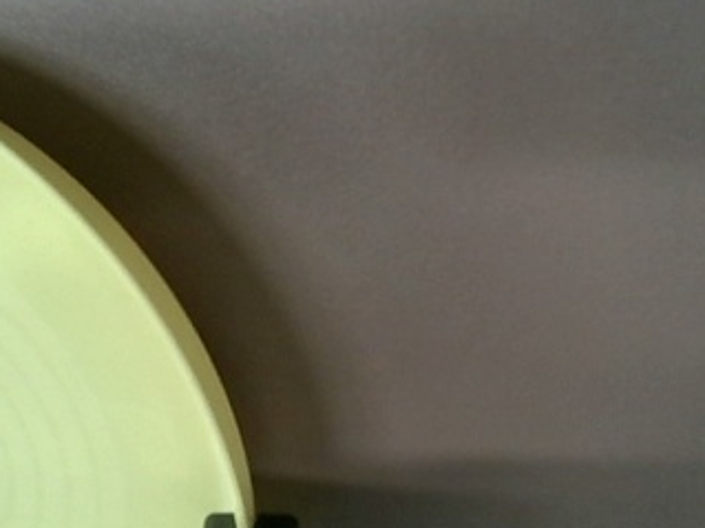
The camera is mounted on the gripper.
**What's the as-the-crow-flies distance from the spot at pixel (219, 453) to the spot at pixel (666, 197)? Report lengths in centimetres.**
My estimate is 8.3 cm.

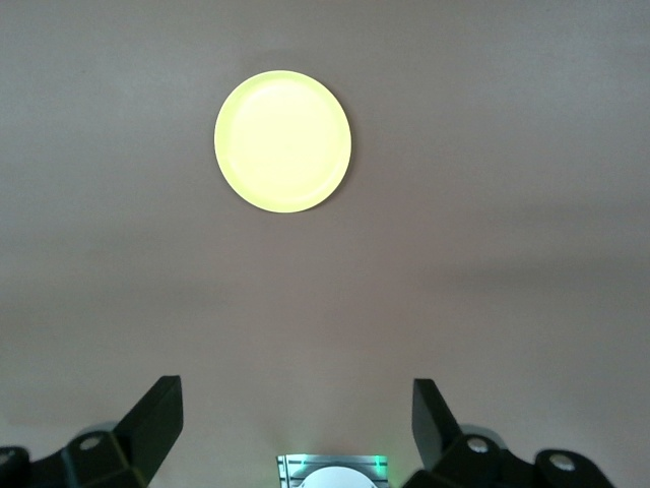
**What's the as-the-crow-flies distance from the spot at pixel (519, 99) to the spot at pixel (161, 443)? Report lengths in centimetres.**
My estimate is 54.4 cm.

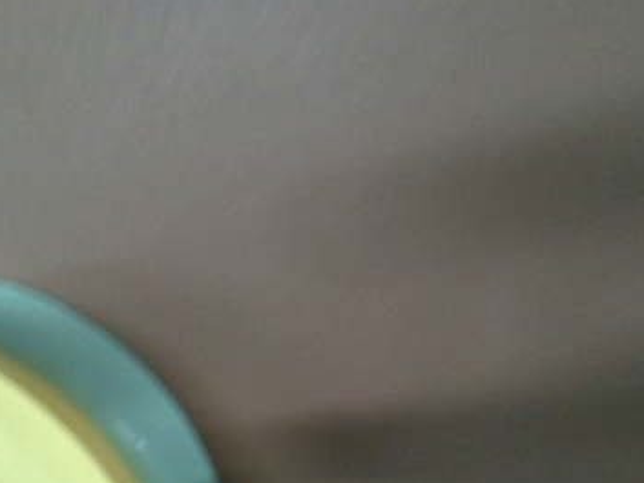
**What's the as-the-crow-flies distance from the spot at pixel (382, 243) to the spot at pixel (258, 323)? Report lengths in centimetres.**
My estimate is 4.4 cm.

